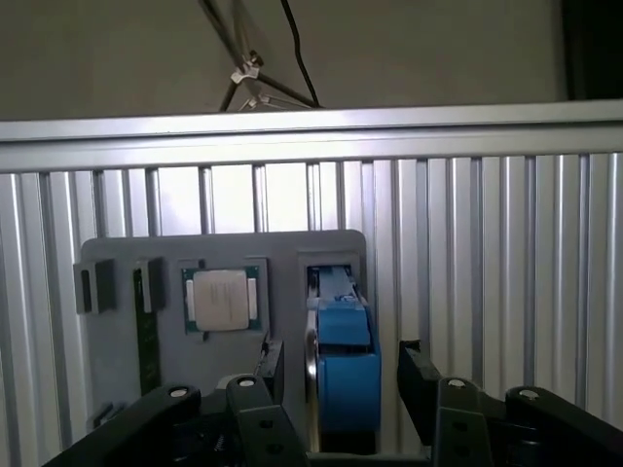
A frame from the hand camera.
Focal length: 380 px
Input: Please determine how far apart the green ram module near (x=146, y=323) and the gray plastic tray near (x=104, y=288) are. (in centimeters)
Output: 3.8 centimetres.
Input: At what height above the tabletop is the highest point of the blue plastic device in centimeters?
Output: 15.9 centimetres.
